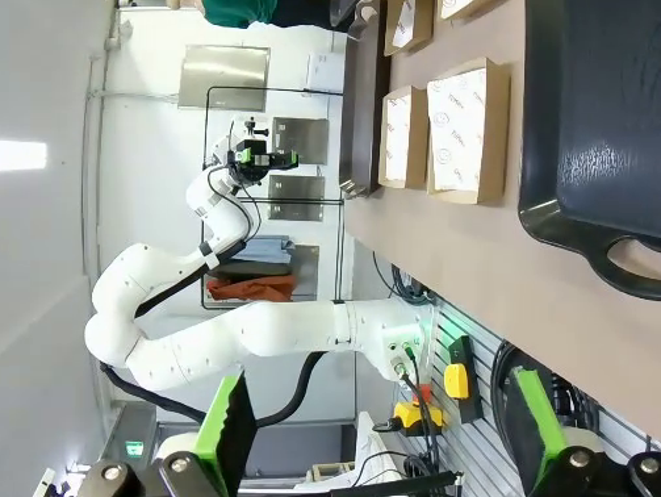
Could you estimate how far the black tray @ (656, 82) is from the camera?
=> 0.24 m
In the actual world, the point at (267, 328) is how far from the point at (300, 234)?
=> 3.69 m
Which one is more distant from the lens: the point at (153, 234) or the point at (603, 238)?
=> The point at (153, 234)
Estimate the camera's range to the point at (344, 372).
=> 4.61 m
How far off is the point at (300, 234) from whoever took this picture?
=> 4.61 m
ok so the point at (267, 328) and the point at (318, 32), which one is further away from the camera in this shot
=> The point at (318, 32)
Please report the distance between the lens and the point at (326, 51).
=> 4.36 m
